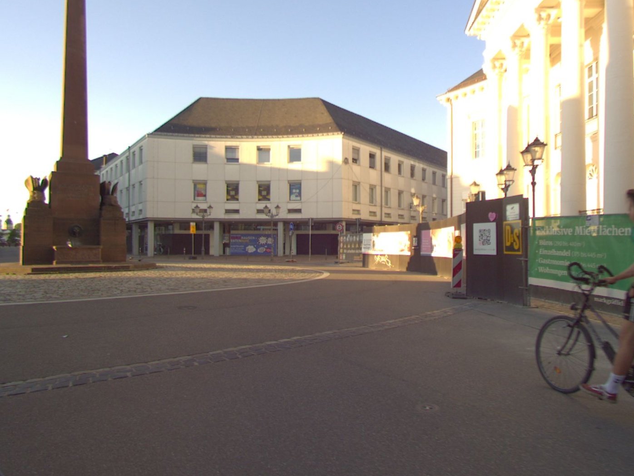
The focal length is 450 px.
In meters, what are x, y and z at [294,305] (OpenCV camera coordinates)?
(-0.48, 1.40, 9.78)

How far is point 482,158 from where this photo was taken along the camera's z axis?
33722 millimetres

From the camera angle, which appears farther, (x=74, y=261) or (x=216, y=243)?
(x=216, y=243)

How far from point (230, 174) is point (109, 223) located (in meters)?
27.1

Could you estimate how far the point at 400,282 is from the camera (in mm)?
16597

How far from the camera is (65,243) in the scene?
18644mm

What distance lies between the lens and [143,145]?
148ft

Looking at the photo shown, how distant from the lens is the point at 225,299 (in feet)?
34.4

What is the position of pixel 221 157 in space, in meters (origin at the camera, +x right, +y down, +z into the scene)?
(-9.43, -7.80, 45.51)

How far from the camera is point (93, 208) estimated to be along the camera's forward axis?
63.1 ft

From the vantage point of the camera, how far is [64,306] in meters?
9.63

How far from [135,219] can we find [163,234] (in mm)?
4205

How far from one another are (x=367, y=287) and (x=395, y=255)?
12.0 metres

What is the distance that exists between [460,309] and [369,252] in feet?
61.4

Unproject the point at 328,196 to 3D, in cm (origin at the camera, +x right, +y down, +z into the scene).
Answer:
(117, -392, 4386)

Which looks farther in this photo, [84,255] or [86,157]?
[86,157]

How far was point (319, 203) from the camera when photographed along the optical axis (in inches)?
1739

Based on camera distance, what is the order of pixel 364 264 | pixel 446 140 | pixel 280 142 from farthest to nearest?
pixel 280 142
pixel 446 140
pixel 364 264

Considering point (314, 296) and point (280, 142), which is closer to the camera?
point (314, 296)

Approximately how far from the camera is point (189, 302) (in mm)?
10153

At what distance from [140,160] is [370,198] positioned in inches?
956

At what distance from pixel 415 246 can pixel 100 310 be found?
17.3 m

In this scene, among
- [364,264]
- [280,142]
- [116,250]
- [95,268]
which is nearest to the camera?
[95,268]
